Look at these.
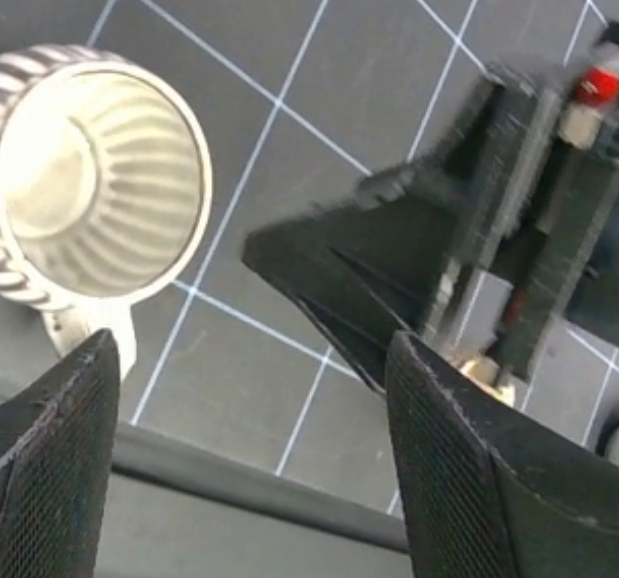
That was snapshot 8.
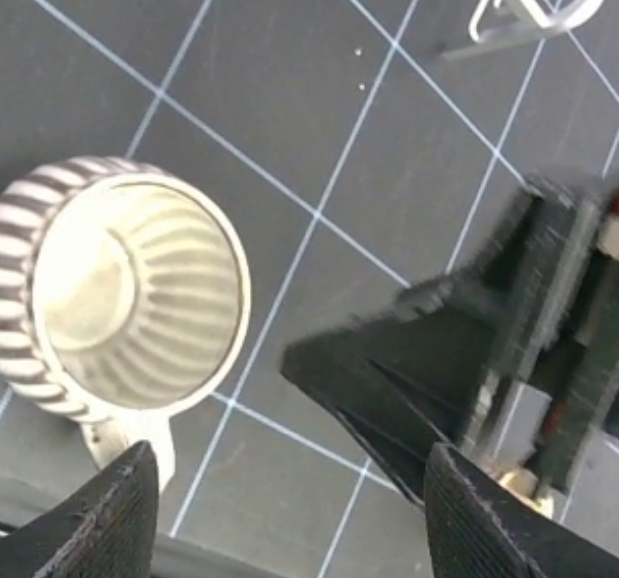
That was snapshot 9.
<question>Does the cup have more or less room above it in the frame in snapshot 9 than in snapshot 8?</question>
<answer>more</answer>
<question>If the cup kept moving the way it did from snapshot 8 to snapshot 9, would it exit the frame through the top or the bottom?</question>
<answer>the bottom</answer>
